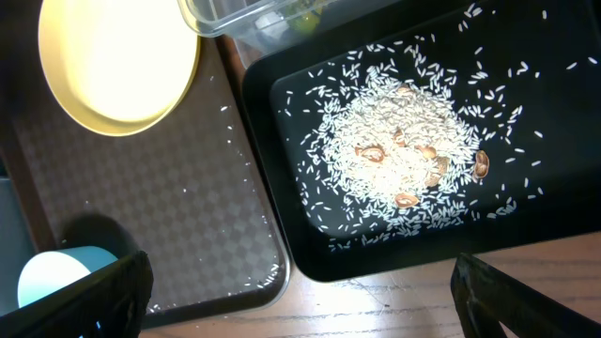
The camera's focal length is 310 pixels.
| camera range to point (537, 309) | 63 mm |
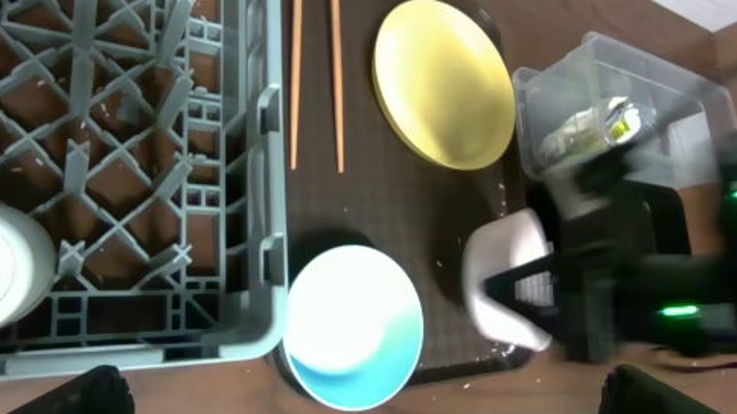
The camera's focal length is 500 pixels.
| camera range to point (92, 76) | 330 mm |
